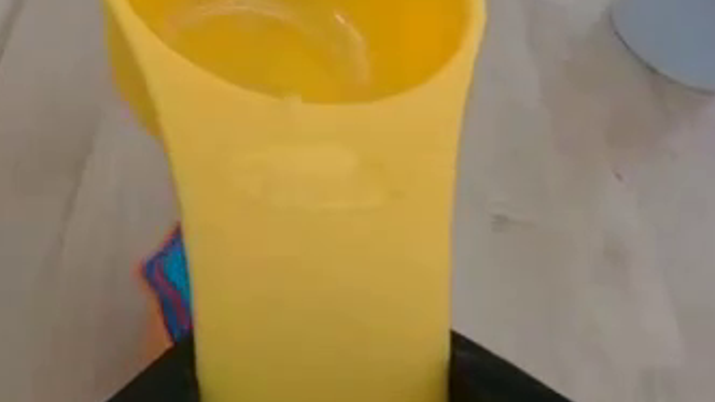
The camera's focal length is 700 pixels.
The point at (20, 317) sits twenty-two centimetres from the camera.
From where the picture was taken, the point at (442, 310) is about nine centimetres away.
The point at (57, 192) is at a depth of twenty-five centimetres.
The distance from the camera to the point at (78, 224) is twenty-five centimetres.
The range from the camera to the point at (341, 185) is nine centimetres.
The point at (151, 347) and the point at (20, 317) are five centimetres apart.
